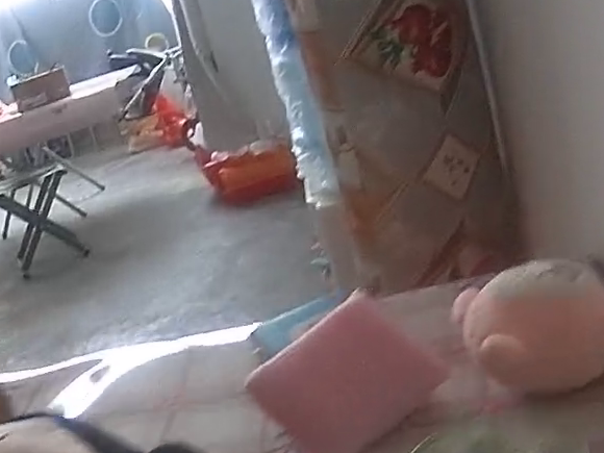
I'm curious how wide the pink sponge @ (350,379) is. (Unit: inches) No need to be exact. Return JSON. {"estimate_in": 4}
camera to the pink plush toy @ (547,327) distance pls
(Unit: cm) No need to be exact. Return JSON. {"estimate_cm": 39}
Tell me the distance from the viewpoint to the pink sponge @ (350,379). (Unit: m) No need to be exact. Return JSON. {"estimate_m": 0.44}
